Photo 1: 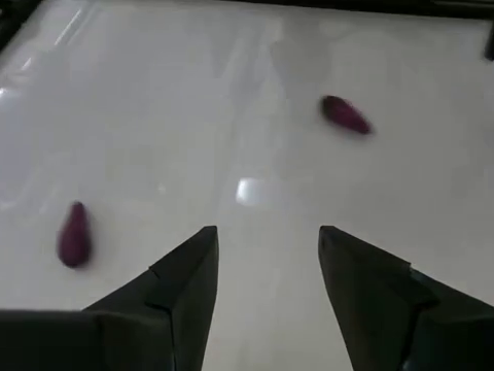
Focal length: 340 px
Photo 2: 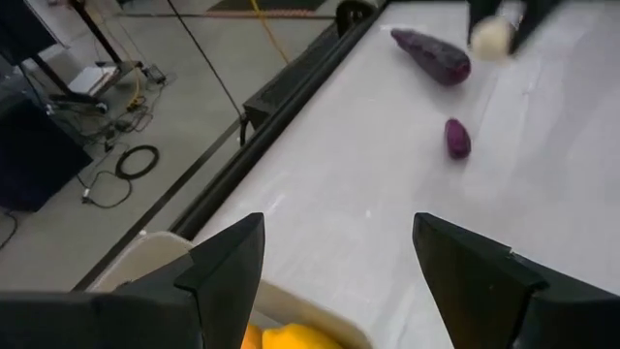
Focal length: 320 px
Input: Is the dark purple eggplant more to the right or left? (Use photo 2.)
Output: right
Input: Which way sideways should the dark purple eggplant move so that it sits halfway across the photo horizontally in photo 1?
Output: right
